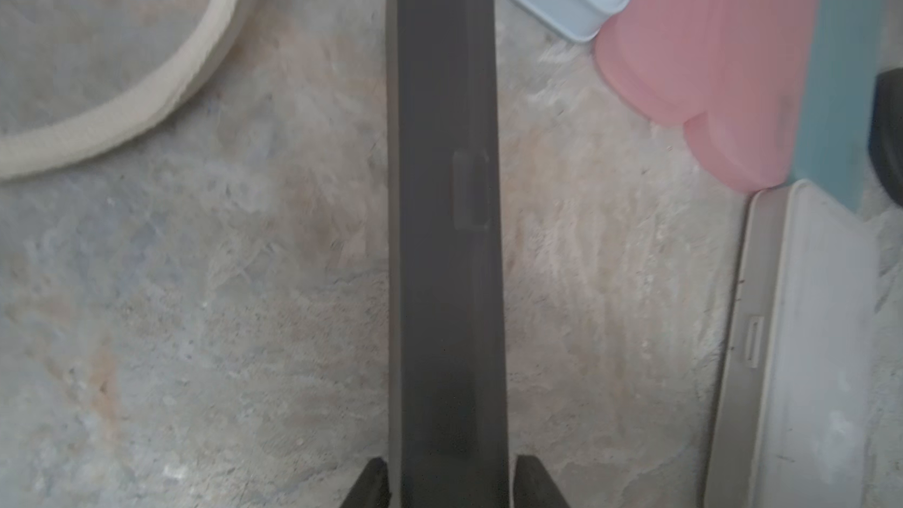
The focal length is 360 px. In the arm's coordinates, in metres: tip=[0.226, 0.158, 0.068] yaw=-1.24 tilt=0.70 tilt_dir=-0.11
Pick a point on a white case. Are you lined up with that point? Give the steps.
White case: at (787, 447)
Spot straight below the gripper: (406, 415)
Gap right in the picture ≈ 0.199 m
Gap up in the picture ≈ -0.023 m
Picture right, in the arm's axes = (cos(yaw), sin(yaw)) = (cos(-1.24), sin(-1.24)) = (0.325, -0.946)
Picture up, in the arm's axes = (-sin(yaw), cos(yaw)) = (0.946, 0.325)
Move = gap right * picture right + gap up * picture up = 0.199 * (0.325, -0.946) + (-0.023) * (0.946, 0.325) = (0.043, -0.196) m
Goal = tip + move = (0.226, 0.158) + (0.043, -0.196) = (0.269, -0.038) m
Distance to move = sqrt(0.043^2 + (-0.196)^2) = 0.201 m
Lined up (within 0.02 m)? 0.201 >= 0.02, so no
